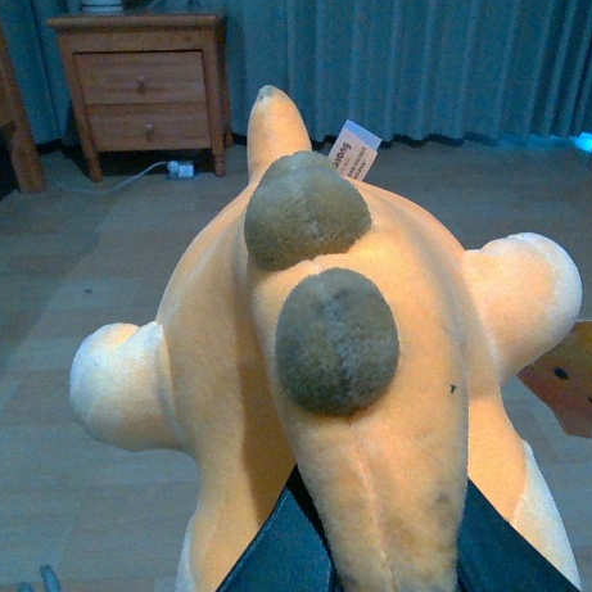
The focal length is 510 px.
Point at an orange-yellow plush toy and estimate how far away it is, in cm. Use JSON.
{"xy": [344, 362], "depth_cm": 6.6}
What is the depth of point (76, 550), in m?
0.653
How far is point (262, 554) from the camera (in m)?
0.063
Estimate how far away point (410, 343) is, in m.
0.075
